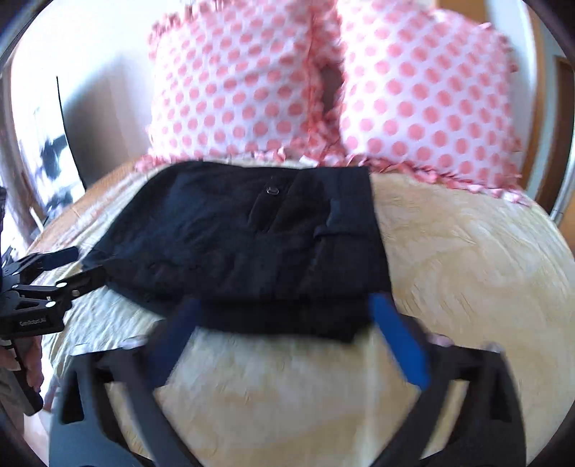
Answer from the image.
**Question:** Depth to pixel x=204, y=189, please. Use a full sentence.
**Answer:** The range from the camera to pixel x=204, y=189 is 25.6 centimetres.

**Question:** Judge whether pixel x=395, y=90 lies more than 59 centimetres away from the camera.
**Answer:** No.

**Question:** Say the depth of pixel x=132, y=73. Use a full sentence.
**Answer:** The camera sees pixel x=132, y=73 at a depth of 44.8 centimetres.

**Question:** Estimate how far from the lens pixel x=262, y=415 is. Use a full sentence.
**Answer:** The camera is separated from pixel x=262, y=415 by 10.2 centimetres.

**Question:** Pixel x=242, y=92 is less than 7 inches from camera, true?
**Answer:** No.

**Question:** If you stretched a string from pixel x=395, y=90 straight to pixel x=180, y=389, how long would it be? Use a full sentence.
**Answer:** Pixel x=180, y=389 lies at a distance from pixel x=395, y=90 of about 45.1 centimetres.

